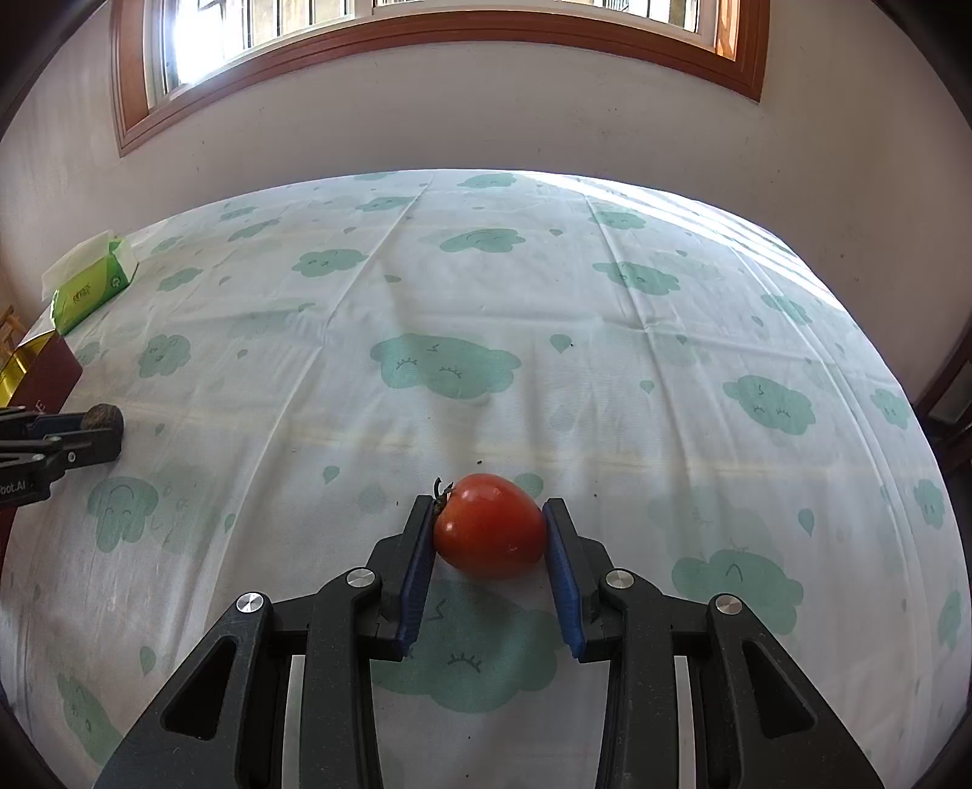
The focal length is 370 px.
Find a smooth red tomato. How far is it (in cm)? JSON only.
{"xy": [489, 525], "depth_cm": 10.0}
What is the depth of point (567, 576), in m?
0.079
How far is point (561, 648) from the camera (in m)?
0.099
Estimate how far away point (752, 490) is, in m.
0.134
